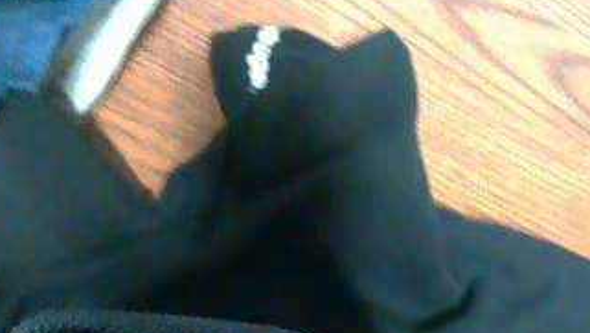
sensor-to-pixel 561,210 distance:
363 mm
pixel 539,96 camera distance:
398 mm
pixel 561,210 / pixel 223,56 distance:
225 mm
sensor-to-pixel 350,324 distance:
276 mm
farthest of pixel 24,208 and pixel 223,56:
Pixel 223,56
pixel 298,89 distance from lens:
285 mm
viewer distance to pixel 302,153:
276 mm
